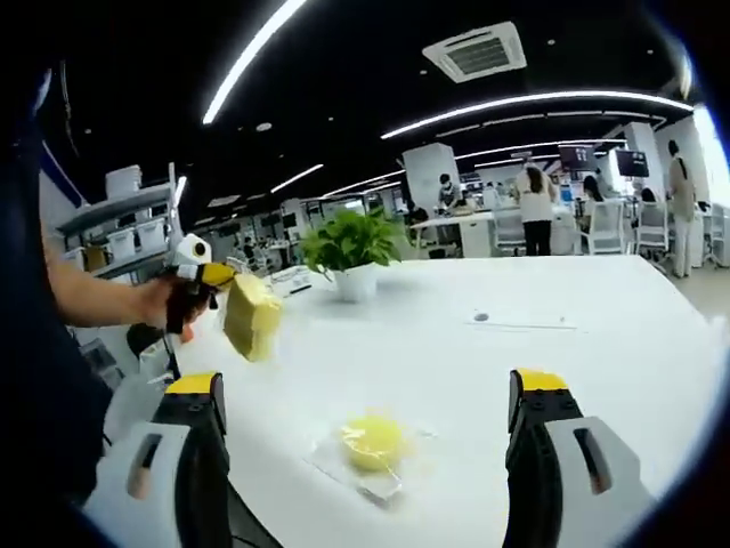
[INFO] point (367, 459) camera depth: 21.7 cm
[INFO] point (289, 241) camera depth: 528.1 cm
[INFO] point (505, 103) camera depth: 267.5 cm
[INFO] point (340, 222) camera depth: 74.9 cm
